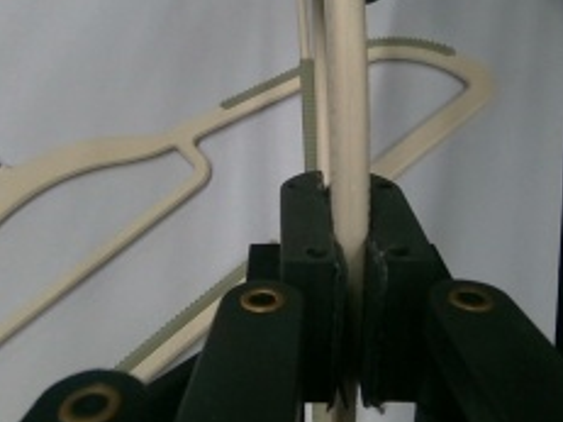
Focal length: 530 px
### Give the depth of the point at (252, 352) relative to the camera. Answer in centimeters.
6.4

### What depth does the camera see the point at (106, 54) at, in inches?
11.2

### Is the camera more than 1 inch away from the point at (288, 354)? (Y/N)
Y

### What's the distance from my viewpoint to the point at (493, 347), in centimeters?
6.4

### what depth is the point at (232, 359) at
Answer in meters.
0.062

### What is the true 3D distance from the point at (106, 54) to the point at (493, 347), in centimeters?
27.1

